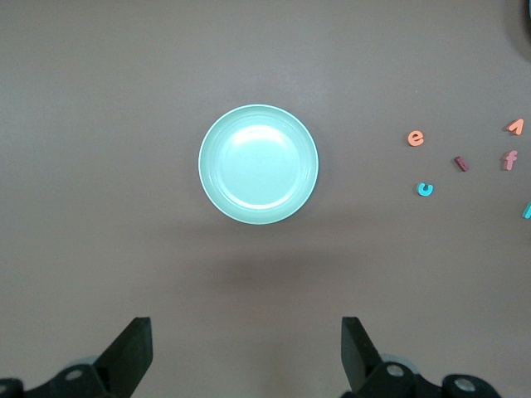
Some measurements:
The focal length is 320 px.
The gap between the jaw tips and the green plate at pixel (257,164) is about 404 mm.
